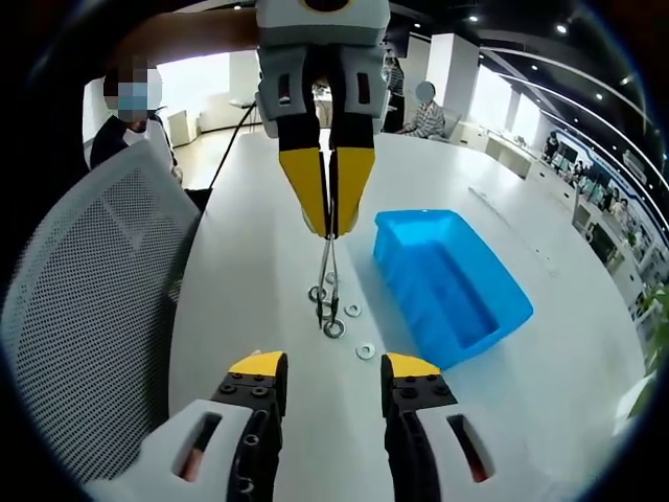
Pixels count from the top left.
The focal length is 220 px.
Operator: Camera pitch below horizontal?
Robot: Roughly 44 deg.
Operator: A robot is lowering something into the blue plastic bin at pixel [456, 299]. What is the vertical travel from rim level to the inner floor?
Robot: Roughly 51 millimeters.
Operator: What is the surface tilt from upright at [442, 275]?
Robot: Roughly 90 deg.
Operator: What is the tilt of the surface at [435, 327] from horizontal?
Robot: Roughly 90 deg.
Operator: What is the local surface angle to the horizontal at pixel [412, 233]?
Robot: Roughly 83 deg.
